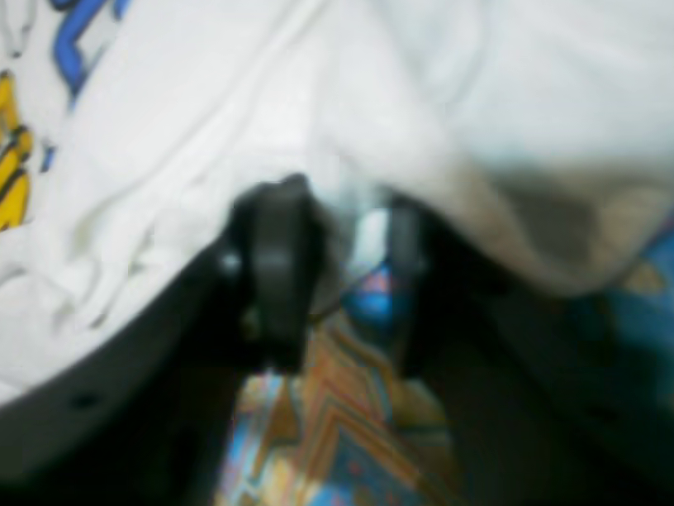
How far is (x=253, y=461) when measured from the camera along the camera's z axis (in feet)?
0.50

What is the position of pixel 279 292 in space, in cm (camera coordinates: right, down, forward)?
(-1.1, 0.8, 8.8)

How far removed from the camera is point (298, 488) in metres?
0.14

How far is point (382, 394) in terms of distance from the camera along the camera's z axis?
0.12 meters

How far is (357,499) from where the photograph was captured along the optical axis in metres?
0.13

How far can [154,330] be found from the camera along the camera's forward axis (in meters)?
0.07

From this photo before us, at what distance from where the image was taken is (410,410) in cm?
11.6

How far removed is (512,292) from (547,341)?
0.041 feet

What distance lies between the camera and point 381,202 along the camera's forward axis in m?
0.11

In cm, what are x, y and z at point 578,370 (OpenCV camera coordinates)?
(3.3, 1.6, 6.3)

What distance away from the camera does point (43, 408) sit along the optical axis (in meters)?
0.06

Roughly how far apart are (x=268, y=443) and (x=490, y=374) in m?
0.10

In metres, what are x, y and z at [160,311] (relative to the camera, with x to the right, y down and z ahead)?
(-0.030, 0.010, 0.077)

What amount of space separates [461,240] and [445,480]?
6.2cm

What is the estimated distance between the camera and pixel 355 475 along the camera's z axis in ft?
0.42

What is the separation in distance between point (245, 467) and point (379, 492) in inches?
2.11

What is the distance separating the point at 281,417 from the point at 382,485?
38 millimetres
